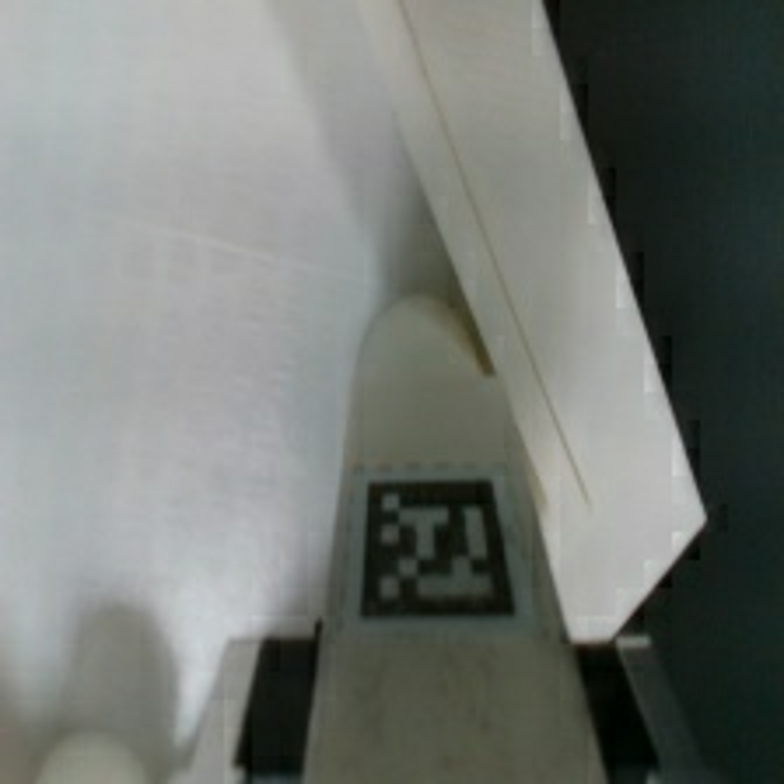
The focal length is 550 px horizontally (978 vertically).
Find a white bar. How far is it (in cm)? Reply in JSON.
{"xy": [561, 299], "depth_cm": 11.2}
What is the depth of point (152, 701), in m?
0.157
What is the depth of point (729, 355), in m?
0.148
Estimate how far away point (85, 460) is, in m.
0.141
